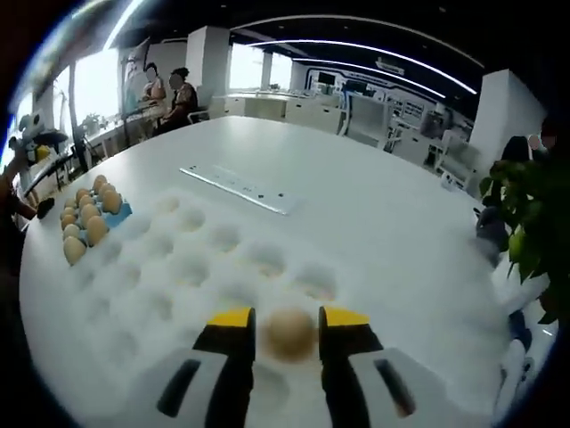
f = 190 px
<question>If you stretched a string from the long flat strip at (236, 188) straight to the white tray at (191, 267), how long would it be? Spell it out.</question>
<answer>nineteen centimetres</answer>
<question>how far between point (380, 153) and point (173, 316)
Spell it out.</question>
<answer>seventy-six centimetres</answer>
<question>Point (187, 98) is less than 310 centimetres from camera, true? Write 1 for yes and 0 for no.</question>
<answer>1</answer>
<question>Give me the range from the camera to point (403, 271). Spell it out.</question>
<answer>twenty-one centimetres</answer>
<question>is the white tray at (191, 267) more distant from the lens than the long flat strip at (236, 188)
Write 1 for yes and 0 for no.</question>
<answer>0</answer>
